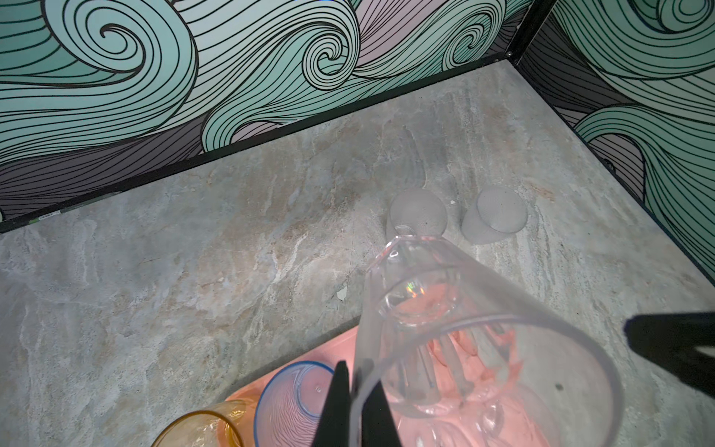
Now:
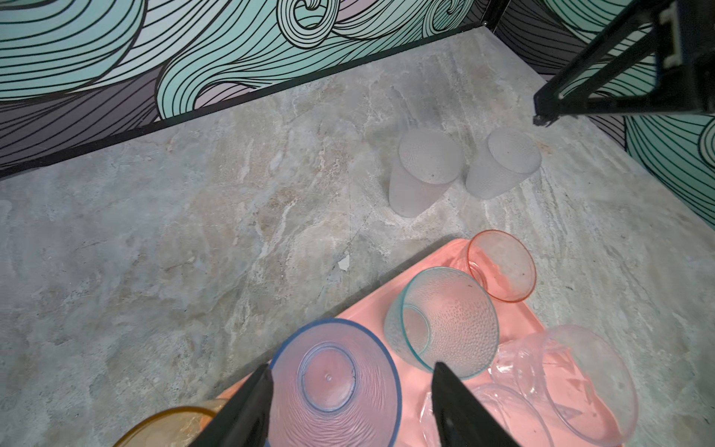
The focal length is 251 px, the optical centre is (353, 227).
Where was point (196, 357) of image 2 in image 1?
[220, 359]
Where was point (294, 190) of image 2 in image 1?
[306, 225]
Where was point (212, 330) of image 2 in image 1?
[233, 339]
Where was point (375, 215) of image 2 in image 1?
[373, 252]
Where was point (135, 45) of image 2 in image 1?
[187, 100]
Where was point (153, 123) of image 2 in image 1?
[198, 156]
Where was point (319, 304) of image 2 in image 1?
[318, 327]
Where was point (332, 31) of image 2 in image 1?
[352, 74]
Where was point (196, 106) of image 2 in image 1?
[232, 141]
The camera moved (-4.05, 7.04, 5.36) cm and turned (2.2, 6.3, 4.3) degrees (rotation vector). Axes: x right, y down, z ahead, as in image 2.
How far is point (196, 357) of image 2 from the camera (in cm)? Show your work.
Match in image 1: (220, 359)
Lens distortion: small, but non-square pixels can throw off triangulation
Depth ≈ 27.4 cm
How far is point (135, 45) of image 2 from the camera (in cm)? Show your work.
Match in image 1: (187, 100)
Lens distortion: small, but non-square pixels can throw off triangulation
Depth ≈ 33.5 cm
